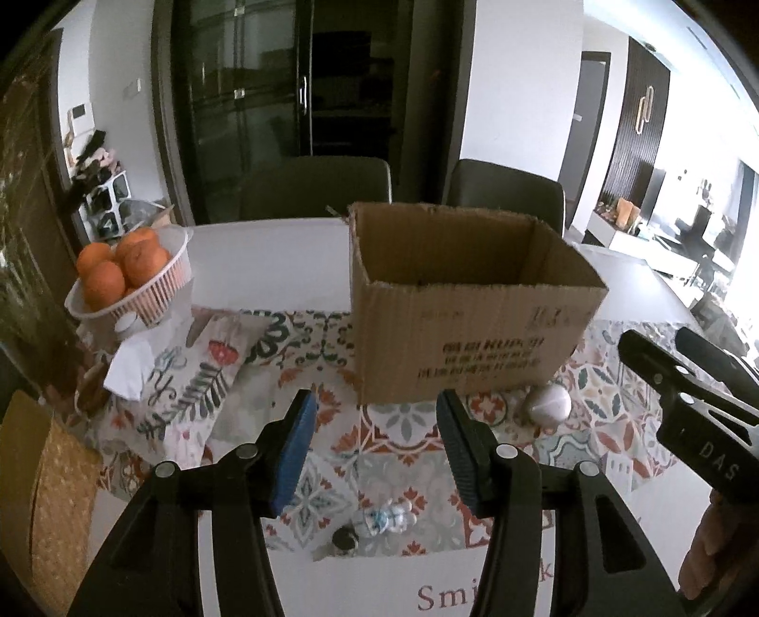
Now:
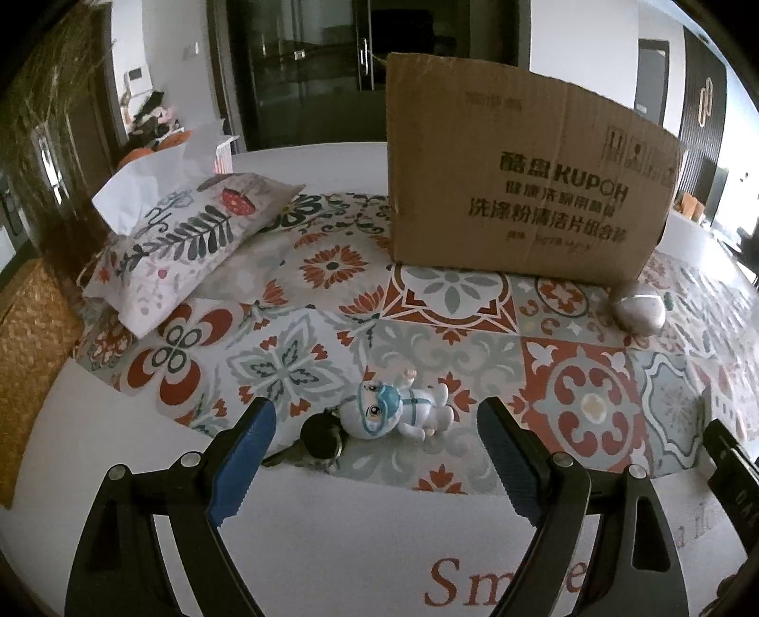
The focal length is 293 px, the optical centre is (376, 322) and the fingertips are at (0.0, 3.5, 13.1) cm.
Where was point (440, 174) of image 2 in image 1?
[396, 361]
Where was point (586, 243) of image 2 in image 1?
[507, 372]
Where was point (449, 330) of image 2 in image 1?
[406, 456]
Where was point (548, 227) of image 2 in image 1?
[476, 373]
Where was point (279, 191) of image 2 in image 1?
[252, 328]
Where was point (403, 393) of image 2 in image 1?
[386, 512]
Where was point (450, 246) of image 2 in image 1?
[403, 392]
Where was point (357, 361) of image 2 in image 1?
[352, 488]
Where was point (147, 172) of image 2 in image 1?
[141, 339]
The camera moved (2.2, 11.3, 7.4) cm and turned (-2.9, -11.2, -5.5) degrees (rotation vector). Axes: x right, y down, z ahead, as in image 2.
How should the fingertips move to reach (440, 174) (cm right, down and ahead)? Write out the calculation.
Match in image 1: (396, 361)
Lens distortion: too large to triangulate
Depth ≈ 15.8 cm
Right of the camera ≈ 3.9 cm
Down from the camera ≈ -9.0 cm
Offset = (right, down, depth) − fingertips = (3.9, -9.0, 15.8) − (0.0, 3.5, 13.1) = (3.9, -12.5, 2.7) cm
Would the fingertips close on that exact spot? no
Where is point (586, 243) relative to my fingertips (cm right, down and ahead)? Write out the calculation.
Match in image 1: (507, 372)
Lens distortion: too large to triangulate
Depth ≈ 17.2 cm
Right of the camera ≈ 15.8 cm
Down from the camera ≈ -6.0 cm
Offset = (right, down, depth) − fingertips = (15.8, -6.0, 17.2) − (0.0, 3.5, 13.1) = (15.8, -9.5, 4.1) cm
Would the fingertips close on that exact spot? no
